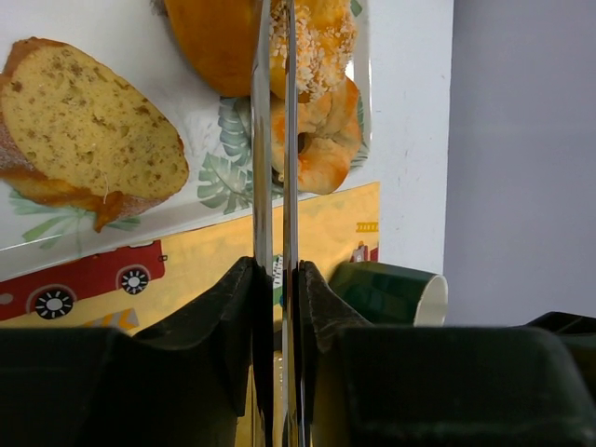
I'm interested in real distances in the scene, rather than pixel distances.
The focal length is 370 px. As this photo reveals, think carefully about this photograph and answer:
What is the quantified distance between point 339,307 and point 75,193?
16.1 centimetres

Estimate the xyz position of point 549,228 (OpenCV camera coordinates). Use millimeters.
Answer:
(449, 3, 627)

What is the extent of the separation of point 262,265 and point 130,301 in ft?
0.51

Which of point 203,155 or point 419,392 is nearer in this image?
point 419,392

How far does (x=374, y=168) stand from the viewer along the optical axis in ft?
1.52

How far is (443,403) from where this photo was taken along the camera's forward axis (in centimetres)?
3.0

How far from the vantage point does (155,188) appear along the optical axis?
0.22m

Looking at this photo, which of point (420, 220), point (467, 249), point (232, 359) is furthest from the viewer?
point (467, 249)

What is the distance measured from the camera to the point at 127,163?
0.21 meters

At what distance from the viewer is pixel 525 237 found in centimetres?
65.4

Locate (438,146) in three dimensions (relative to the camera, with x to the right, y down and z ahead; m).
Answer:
(0.245, -0.134, 0.607)

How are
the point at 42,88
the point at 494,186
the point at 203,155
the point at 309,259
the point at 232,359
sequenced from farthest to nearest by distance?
the point at 494,186
the point at 309,259
the point at 203,155
the point at 42,88
the point at 232,359

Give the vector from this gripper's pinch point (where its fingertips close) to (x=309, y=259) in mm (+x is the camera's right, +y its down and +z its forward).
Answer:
(25, 17, 237)

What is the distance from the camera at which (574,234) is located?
0.60 m

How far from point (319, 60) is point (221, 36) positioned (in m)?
0.06

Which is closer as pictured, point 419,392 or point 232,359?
point 419,392

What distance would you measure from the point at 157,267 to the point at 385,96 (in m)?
0.35

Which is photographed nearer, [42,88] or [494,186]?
[42,88]

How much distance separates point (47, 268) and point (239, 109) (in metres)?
0.17

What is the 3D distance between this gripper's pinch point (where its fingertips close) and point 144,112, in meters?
0.13

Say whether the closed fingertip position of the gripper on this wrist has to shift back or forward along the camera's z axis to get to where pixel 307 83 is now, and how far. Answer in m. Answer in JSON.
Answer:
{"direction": "forward", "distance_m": 0.074}

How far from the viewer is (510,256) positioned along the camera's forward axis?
67.8 cm

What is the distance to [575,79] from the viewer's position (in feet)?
1.84

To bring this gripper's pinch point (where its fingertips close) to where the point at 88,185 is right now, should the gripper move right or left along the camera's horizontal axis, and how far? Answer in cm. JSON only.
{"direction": "left", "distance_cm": 10.1}

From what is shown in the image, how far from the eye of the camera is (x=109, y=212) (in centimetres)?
21.1

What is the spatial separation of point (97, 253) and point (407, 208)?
17.24 inches

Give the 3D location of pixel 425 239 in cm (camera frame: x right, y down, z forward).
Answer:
(22.6, 2.1, 61.6)
